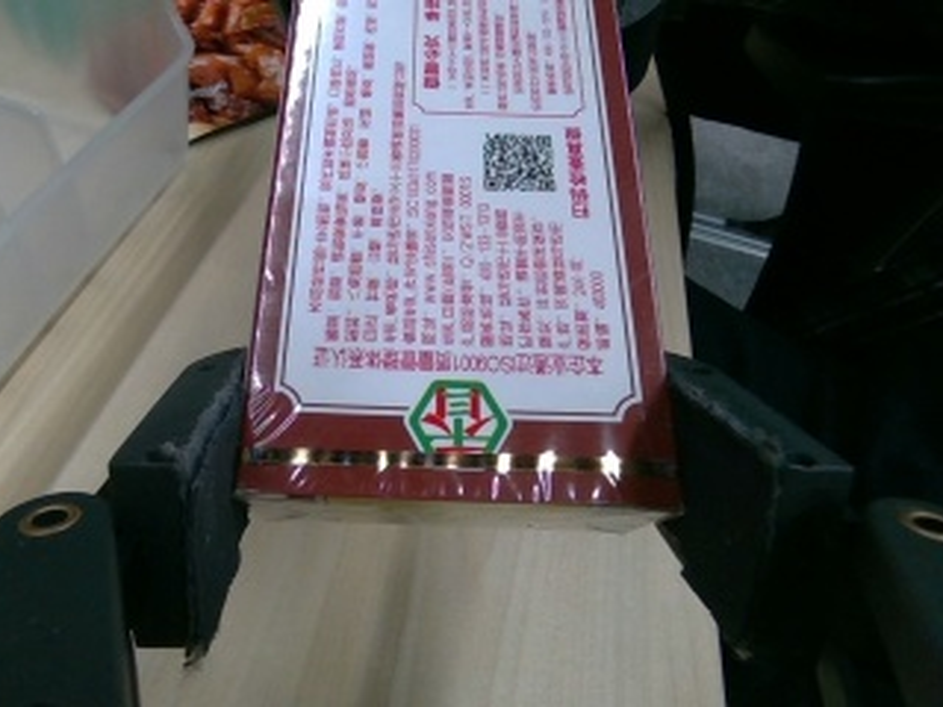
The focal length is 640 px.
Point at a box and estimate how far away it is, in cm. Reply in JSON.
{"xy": [461, 375], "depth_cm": 8.0}
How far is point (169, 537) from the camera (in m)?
0.065
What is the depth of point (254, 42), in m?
0.313
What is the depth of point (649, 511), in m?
0.076
